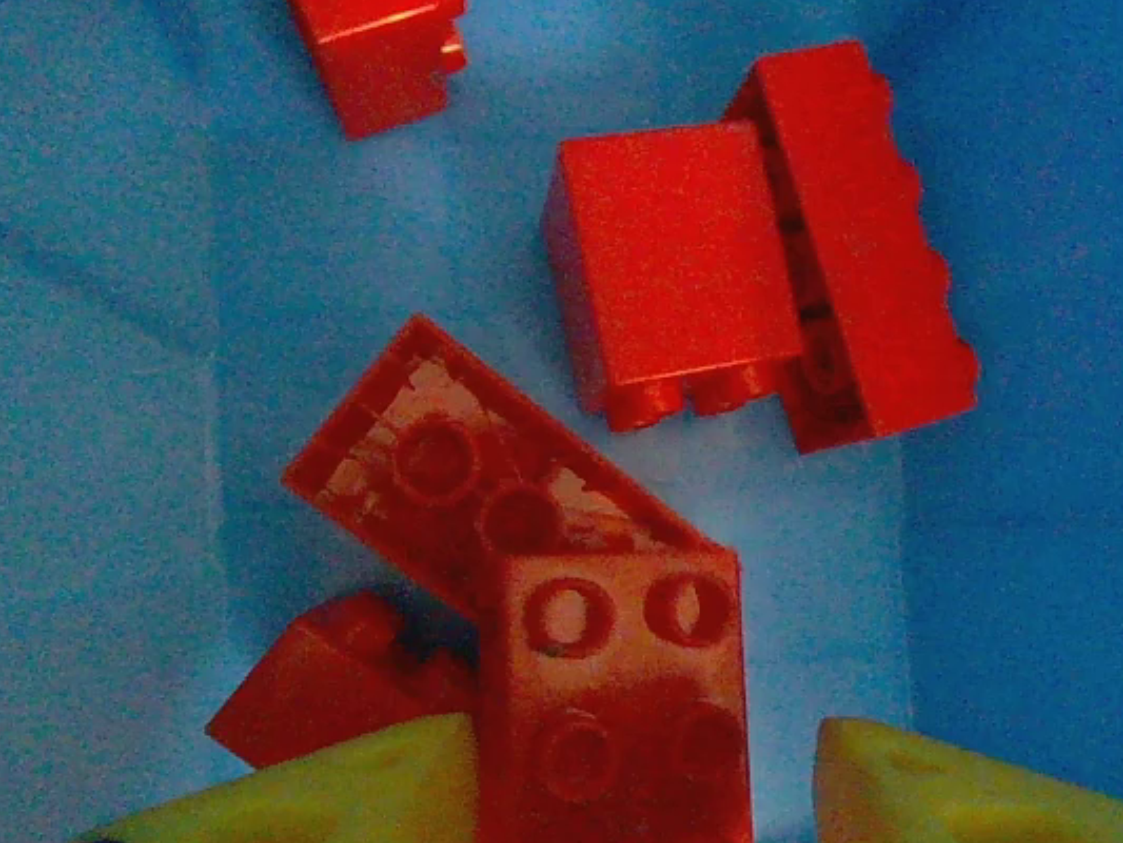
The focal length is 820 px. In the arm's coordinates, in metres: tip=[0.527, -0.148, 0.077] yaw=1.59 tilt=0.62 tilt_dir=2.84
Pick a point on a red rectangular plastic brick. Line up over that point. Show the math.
Red rectangular plastic brick: pixel (437, 462)
Spot straight below the gripper: (632, 749)
Error right in the image ≈ -0.024 m
Error up in the image ≈ 0.037 m
Image right, in the arm's axes = (cos(yaw), sin(yaw)) = (cos(1.59), sin(1.59)) = (-0.019, 1.000)
Image up, in the arm's axes = (-sin(yaw), cos(yaw)) = (-1.000, -0.019)
Move = error right × image right + error up × image up = -0.024 × (-0.019, 1.000) + 0.037 × (-1.000, -0.019) = (-0.037, -0.025) m
Target = tip + move = (0.527, -0.148) + (-0.037, -0.025) = (0.490, -0.173) m
Length of the move = √((-0.037)² + (-0.025)²) = 0.045 m
Lined up to begin with (within 0.02 m)? 0.045 ≥ 0.02, so no
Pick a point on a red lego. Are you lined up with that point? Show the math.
Red lego: pixel (376, 17)
Spot straight below the gripper: (632, 749)
Error right in the image ≈ -0.035 m
Error up in the image ≈ 0.102 m
Image right, in the arm's axes = (cos(yaw), sin(yaw)) = (cos(1.59), sin(1.59)) = (-0.019, 1.000)
Image up, in the arm's axes = (-sin(yaw), cos(yaw)) = (-1.000, -0.019)
Move = error right × image right + error up × image up = -0.035 × (-0.019, 1.000) + 0.102 × (-1.000, -0.019) = (-0.101, -0.037) m
Target = tip + move = (0.527, -0.148) + (-0.101, -0.037) = (0.426, -0.185) m
Length of the move = √((-0.101)² + (-0.037)²) = 0.108 m
Lined up (within 0.02 m)? 0.108 ≥ 0.02, so no
